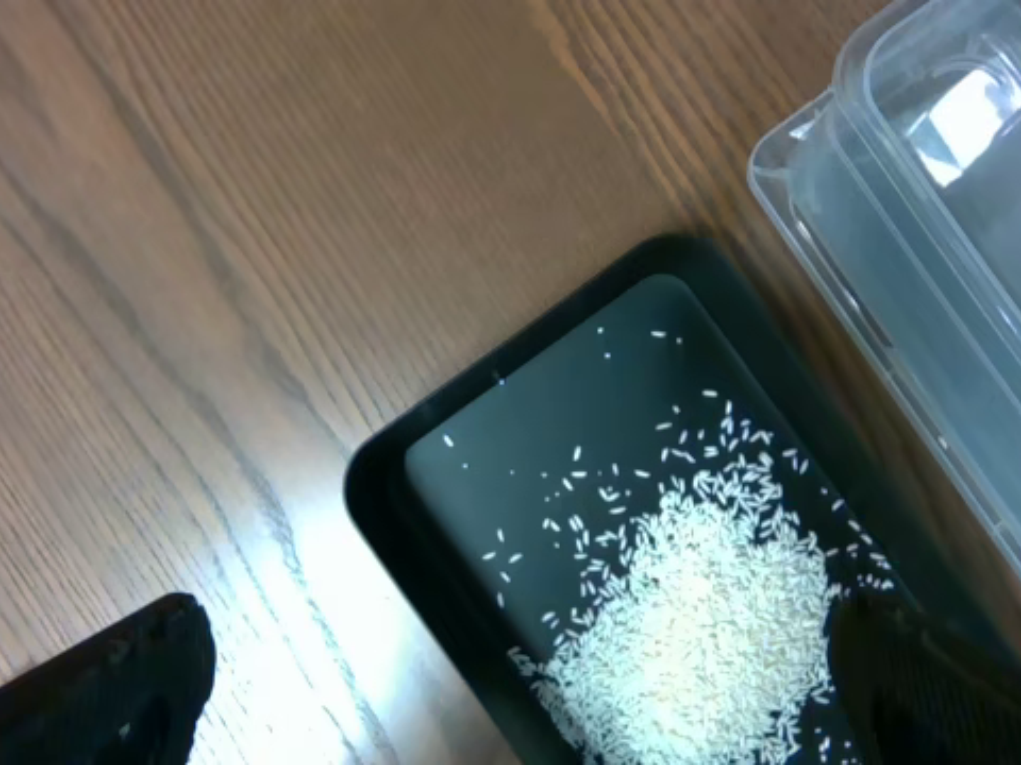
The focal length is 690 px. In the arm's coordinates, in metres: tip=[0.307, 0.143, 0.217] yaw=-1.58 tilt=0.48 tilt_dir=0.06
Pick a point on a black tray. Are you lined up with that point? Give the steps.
Black tray: pixel (458, 474)
Spot straight below the gripper: (527, 469)
Gap right in the picture ≈ -0.032 m
Gap up in the picture ≈ -0.003 m
Picture right, in the arm's axes = (cos(yaw), sin(yaw)) = (cos(-1.58), sin(-1.58)) = (-0.009, -1.000)
Picture up, in the arm's axes = (-sin(yaw), cos(yaw)) = (1.000, -0.009)
Move = gap right · picture right + gap up · picture up = -0.032 · (-0.009, -1.000) + (-0.003) · (1.000, -0.009) = (-0.003, 0.032) m
Target = tip + move = (0.307, 0.143) + (-0.003, 0.032) = (0.304, 0.175) m
Length of the move = √((-0.003)² + 0.032²) = 0.032 m
Lined up (within 0.02 m)? 0.032 ≥ 0.02, so no
